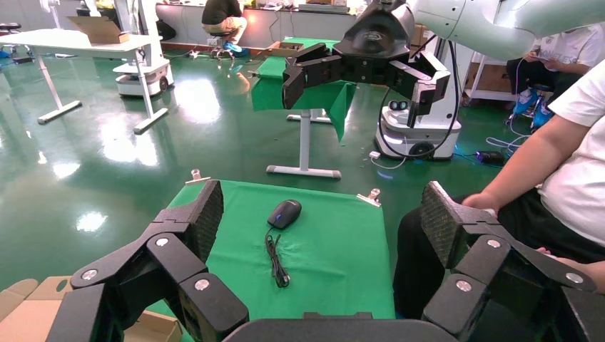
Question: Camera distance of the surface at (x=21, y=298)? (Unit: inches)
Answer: 24.7 in.

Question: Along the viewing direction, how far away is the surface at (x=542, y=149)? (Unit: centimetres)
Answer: 72.6 cm.

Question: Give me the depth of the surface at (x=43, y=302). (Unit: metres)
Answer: 0.597 m.

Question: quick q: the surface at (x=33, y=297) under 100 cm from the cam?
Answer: Yes.

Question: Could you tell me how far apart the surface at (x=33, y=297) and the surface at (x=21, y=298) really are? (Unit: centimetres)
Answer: 3.2 cm.

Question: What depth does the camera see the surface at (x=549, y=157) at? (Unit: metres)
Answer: 0.719 m.

